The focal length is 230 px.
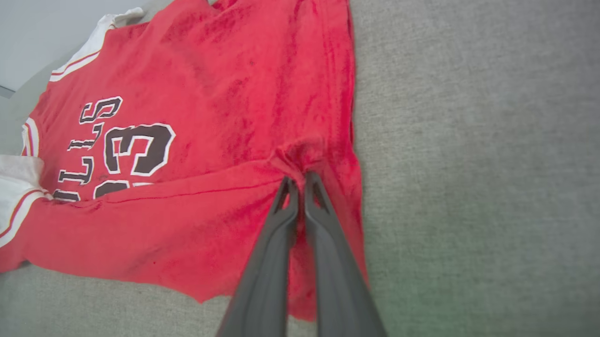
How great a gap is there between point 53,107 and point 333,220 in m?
0.409

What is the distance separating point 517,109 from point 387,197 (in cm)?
7.3

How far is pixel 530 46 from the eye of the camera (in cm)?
11.0

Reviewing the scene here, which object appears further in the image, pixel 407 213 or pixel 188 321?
pixel 188 321

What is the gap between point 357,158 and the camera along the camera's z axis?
123 millimetres

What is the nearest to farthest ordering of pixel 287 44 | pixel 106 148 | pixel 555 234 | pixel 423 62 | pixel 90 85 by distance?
pixel 555 234
pixel 423 62
pixel 287 44
pixel 106 148
pixel 90 85

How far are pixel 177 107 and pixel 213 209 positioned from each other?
9.6 centimetres

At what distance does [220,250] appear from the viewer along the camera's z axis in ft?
0.438

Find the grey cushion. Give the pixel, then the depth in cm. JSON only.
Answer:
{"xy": [468, 141], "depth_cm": 10.8}

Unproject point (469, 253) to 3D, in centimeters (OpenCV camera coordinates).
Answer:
(7.4, 3.8, 9.8)

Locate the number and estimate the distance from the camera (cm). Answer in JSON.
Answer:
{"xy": [136, 150], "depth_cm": 17.7}

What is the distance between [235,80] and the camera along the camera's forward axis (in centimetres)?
16.2

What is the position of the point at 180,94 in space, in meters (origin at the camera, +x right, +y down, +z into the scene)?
(-0.093, -0.057, 0.181)

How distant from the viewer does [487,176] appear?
0.102 metres

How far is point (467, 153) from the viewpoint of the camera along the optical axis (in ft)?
0.351

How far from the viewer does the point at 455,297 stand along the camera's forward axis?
9.6cm

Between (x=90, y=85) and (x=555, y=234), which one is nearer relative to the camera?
(x=555, y=234)

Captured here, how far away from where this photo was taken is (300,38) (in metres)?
0.155

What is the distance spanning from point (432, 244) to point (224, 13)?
8.43 inches
